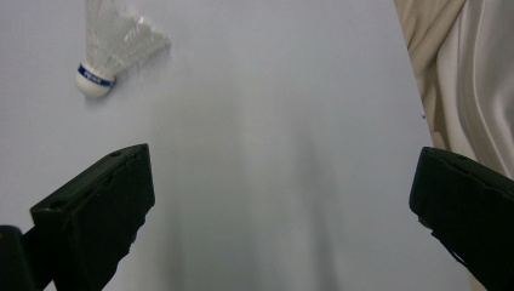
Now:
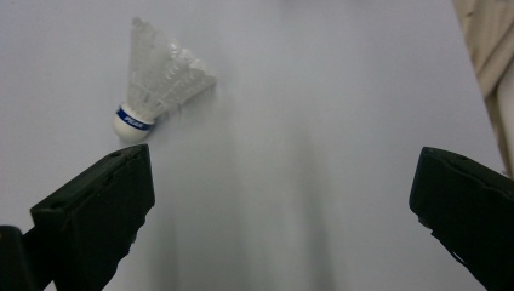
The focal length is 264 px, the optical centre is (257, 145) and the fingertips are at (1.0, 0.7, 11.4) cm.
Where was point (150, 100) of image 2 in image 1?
[112, 60]
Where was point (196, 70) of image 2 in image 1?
[156, 34]
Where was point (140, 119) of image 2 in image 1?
[98, 75]
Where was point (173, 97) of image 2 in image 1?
[133, 58]
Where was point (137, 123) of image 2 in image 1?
[95, 78]
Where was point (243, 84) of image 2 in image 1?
[195, 46]
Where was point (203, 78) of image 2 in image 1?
[160, 40]
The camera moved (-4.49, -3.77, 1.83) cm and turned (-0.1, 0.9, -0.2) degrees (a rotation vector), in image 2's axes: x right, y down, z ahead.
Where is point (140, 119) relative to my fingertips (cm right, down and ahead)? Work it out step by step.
Same point in image 1: (98, 75)
Lens distortion: small
Without the rotation = (98, 75) rotated by (0.1, -0.9, 0.2) degrees = (92, 73)
Parallax in x = 92 - 140 = -48 px
Pixels from centre = 92 - 257 = -165 px
Depth = (focal length * move right - pixels from centre * move ahead) / parallax = (264 * (-4.49) - (-165) * 1.83) / (-48) = (-1185.36 - (-301.95)) / (-48) = -883.41 / (-48) = 18.4 cm
Right of the camera = (x - centre x) * depth / focal length = (140 - 257) * 18.4 / 264 = -8.2 cm
Down from the camera = (y - centre y) * depth / focal length = (119 - 145) * 18.4 / 264 = -1.8 cm
Offset = (right, down, depth) - fingertips = (-8.2, -1.8, 18.4) - (1.0, 0.7, 11.4) = (-9.2, -2.5, 7.0) cm
Between the fingers? no
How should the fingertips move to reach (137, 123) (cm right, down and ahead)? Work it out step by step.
Same point in image 1: (95, 78)
Lens distortion: small
Without the rotation = (95, 78) rotated by (0.1, -0.9, 0.2) degrees = (89, 76)
Parallax in x = 89 - 137 = -48 px
Pixels from centre = 89 - 257 = -168 px
Depth = (focal length * move right - pixels from centre * move ahead) / parallax = (264 * (-4.49) - (-168) * 1.83) / (-48) = (-1185.36 - (-307.44)) / (-48) = -877.92 / (-48) = 18.3 cm
Right of the camera = (x - centre x) * depth / focal length = (137 - 257) * 18.3 / 264 = -8.3 cm
Down from the camera = (y - centre y) * depth / focal length = (123 - 145) * 18.3 / 264 = -1.5 cm
Offset = (right, down, depth) - fingertips = (-8.3, -1.5, 18.3) - (1.0, 0.7, 11.4) = (-9.3, -2.2, 6.9) cm
Between the fingers? no
